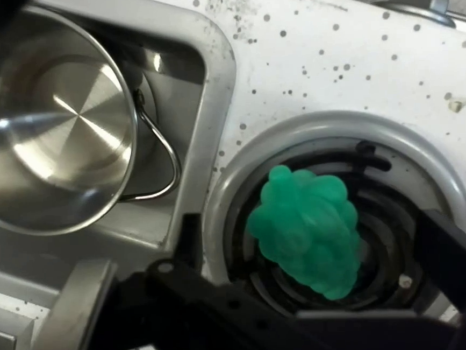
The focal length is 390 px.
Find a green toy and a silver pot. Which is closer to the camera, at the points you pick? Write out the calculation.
Green toy: pixel (302, 221), depth ~ 15.1 cm
Silver pot: pixel (28, 112), depth ~ 27.8 cm
Comparison: 15.1 < 27.8
Closer to the camera: green toy
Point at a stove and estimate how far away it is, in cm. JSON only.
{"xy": [352, 146], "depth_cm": 18.8}
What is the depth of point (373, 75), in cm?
18.5
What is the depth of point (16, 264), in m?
0.250
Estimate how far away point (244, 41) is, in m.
0.189
